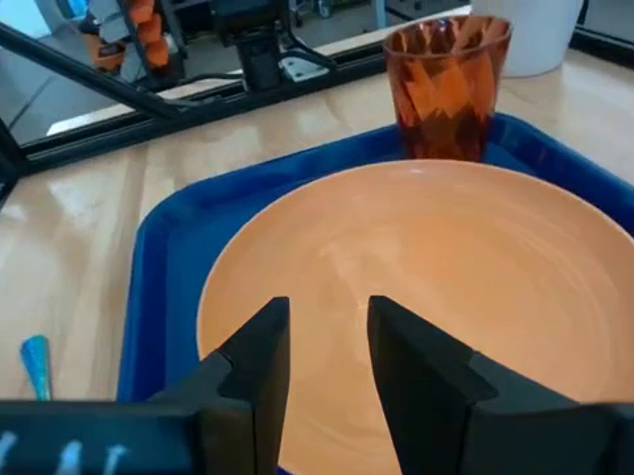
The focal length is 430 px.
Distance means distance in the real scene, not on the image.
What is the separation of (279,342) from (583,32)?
23.62 inches

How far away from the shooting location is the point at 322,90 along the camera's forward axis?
1.872 feet

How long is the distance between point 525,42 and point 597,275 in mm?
328

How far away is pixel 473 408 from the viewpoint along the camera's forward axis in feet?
0.191

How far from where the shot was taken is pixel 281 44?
0.555 meters

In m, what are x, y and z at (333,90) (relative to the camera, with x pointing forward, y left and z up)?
(0.564, -0.020, 0.193)

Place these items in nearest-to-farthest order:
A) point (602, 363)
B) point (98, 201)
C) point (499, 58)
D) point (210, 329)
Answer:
point (602, 363), point (210, 329), point (499, 58), point (98, 201)

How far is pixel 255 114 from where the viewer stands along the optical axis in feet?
1.818

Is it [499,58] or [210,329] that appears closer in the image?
[210,329]

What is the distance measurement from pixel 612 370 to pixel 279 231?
0.209 m

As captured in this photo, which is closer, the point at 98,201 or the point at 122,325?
the point at 122,325

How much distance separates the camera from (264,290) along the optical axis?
289 mm

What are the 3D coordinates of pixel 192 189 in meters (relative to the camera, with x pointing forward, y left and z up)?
(0.393, 0.118, 0.045)

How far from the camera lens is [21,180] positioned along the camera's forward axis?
0.529 m

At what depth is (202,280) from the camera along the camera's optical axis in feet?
1.076

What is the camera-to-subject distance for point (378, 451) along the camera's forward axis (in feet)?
0.664

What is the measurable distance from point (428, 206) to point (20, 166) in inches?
20.45

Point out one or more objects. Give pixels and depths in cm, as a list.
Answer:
- slim light blue fork (36, 366): 28.8 cm
